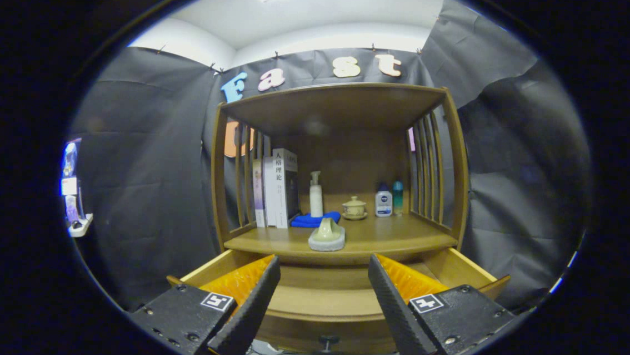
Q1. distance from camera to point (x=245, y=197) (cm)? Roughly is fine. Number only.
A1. 51

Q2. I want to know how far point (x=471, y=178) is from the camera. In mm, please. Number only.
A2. 683

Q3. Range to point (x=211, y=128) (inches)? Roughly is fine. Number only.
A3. 45

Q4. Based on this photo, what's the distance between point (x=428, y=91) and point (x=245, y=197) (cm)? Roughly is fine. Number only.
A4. 59

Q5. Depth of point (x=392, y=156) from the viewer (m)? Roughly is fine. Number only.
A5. 0.63

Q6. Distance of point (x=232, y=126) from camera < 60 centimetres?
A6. No

